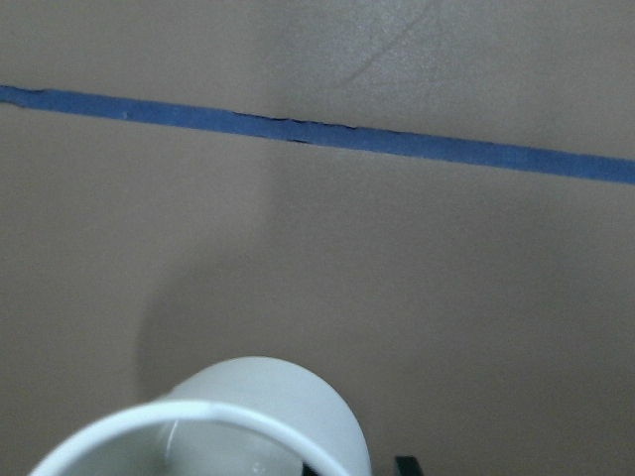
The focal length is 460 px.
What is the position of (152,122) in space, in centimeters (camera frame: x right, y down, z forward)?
(-7.1, -4.9, 19.6)

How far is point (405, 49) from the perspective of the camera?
19.2 cm

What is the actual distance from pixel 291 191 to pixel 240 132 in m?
0.033

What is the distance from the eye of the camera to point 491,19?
7.52 inches

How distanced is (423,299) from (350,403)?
50mm

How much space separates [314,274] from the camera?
7.40 inches

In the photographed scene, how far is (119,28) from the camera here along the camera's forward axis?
0.657 ft

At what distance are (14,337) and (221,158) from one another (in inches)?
4.56

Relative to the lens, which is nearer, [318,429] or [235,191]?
[318,429]

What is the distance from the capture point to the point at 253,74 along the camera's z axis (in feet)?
0.641

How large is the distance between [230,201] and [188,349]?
6.3cm

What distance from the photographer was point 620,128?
18.5 centimetres

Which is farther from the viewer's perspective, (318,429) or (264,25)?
(264,25)

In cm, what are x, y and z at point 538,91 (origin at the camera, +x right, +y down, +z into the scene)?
(9.0, -5.9, 18.8)

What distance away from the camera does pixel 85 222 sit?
19.5cm

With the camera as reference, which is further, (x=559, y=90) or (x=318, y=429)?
(x=559, y=90)

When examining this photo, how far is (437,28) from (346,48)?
39 millimetres

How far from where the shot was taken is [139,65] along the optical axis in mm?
199

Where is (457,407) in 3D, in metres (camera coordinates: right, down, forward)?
(0.055, 0.067, 0.181)

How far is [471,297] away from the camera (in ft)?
0.603

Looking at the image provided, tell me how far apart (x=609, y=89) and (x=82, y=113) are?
8.70 inches
